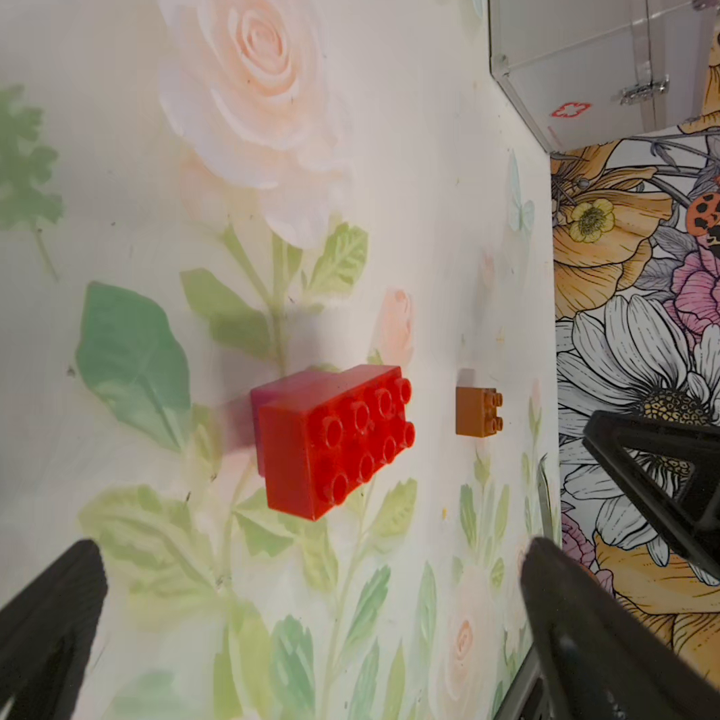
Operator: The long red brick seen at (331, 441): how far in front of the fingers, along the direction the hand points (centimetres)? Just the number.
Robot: 4.7
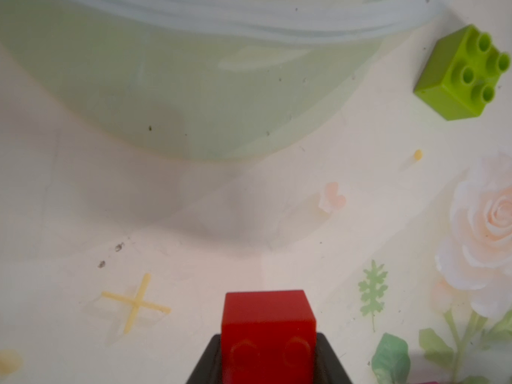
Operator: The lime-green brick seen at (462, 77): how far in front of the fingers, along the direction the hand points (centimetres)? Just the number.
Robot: 8.7
